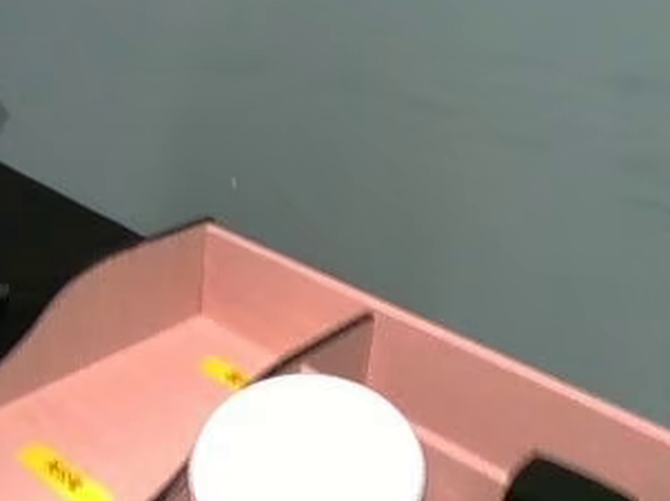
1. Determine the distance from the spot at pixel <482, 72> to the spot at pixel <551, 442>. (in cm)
23.8 centimetres
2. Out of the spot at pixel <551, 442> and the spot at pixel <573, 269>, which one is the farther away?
The spot at pixel <573, 269>
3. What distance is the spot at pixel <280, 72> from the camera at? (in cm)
60.3 centimetres
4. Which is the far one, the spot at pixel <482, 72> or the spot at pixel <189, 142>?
The spot at pixel <189, 142>
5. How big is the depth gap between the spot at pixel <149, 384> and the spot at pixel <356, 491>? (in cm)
28.4 centimetres
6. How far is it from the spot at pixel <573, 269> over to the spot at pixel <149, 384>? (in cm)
25.2 centimetres
